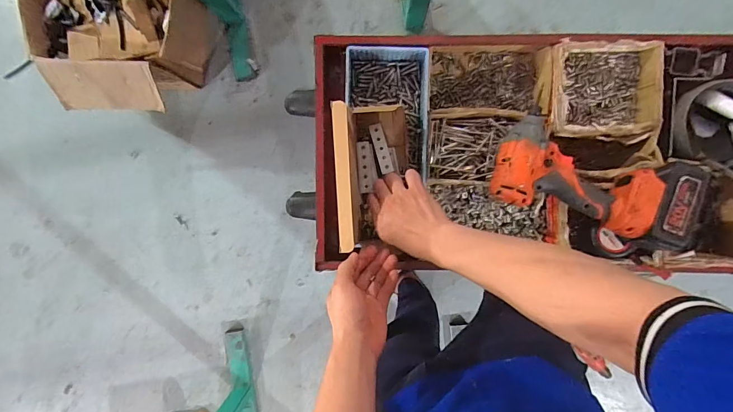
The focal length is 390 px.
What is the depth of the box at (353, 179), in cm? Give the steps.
Edge pixels: (340, 100), (349, 253)
Physical size ~ 21.8 cm
Size in pixels = sqrt((349 - 340)**2 + (253 - 100)**2) = 153 px
Depth = focal length * physical size / size in pixels = 390 * 21.8 / 153 = 55.6 cm
